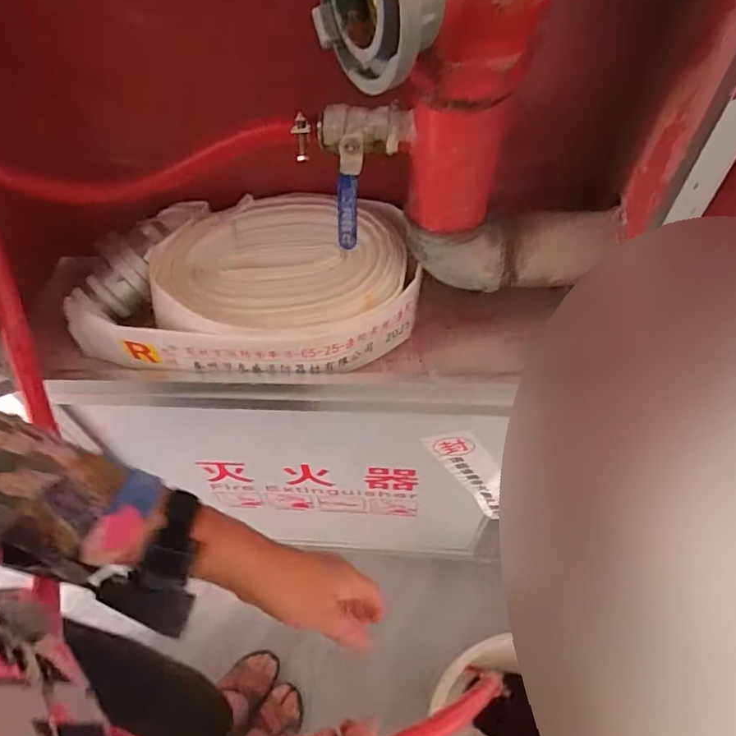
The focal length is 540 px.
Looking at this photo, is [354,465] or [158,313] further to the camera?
[354,465]

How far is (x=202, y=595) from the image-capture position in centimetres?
113.7

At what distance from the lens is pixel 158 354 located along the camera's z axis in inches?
23.90

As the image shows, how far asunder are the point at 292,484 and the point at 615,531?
1.599 ft

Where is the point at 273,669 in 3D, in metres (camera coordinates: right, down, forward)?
(-0.192, 0.607, 1.052)

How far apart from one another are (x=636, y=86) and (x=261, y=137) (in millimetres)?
411

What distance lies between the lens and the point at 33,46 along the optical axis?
1.371 ft

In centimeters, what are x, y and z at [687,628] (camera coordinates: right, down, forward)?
(43.2, 35.7, 74.6)

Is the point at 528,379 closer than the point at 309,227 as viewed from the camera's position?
No

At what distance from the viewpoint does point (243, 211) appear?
2.065 ft

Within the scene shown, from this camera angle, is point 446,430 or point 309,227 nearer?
point 309,227

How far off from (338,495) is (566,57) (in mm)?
671

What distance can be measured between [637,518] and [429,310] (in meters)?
0.426

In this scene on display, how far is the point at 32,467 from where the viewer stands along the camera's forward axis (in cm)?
31.9

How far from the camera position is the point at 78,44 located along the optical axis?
1.363ft

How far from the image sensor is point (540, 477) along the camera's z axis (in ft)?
2.636

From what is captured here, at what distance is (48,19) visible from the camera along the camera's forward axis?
1.284ft

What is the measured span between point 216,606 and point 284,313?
0.837 meters

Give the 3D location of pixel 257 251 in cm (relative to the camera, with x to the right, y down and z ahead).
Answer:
(-12.7, -12.9, 60.9)

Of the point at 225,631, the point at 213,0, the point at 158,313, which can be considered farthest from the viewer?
the point at 225,631

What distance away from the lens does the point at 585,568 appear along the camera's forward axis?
80.8 centimetres

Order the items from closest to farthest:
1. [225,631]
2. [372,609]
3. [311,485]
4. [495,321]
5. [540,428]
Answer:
[372,609] → [495,321] → [540,428] → [311,485] → [225,631]

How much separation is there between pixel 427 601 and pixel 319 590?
80.7 cm
